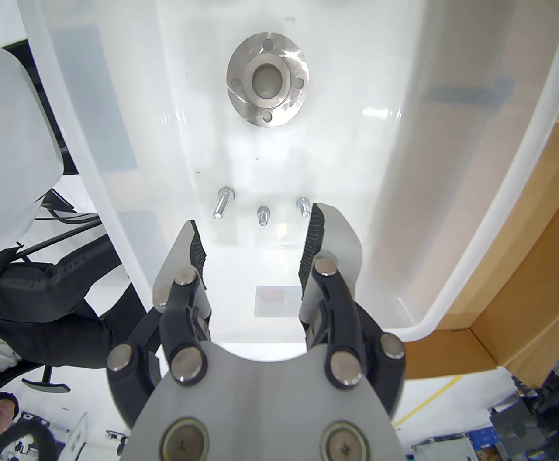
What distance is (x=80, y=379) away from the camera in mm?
2179

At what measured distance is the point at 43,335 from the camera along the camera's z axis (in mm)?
691

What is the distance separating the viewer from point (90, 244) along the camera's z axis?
71.3 centimetres

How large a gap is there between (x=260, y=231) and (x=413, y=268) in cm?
13.8

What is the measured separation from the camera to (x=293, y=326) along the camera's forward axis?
0.157 metres

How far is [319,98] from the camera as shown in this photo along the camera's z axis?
0.151 m

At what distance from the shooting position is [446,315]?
0.288 m

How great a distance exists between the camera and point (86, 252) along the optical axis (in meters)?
0.681

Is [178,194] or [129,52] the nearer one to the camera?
[129,52]

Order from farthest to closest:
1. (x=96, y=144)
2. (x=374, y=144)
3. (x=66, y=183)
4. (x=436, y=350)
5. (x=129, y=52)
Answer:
1. (x=66, y=183)
2. (x=436, y=350)
3. (x=374, y=144)
4. (x=129, y=52)
5. (x=96, y=144)

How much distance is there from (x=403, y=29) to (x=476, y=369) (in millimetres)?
409

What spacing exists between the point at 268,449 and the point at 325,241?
0.074 meters

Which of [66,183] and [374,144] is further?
[66,183]

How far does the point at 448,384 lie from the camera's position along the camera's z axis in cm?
218.2

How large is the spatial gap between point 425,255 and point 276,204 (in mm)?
125

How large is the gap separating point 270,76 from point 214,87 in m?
0.047

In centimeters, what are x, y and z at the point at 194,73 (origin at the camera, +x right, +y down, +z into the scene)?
(-5.4, -10.6, 14.6)

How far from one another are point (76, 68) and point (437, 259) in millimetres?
206

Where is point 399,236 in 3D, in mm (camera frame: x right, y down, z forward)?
(107, 12, 169)

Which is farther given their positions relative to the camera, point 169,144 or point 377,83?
point 169,144

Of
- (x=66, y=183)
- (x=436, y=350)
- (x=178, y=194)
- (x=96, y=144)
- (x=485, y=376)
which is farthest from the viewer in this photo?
(x=485, y=376)

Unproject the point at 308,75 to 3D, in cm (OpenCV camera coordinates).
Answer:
(2.6, -10.0, 13.8)

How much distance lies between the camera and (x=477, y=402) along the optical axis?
2.555 meters
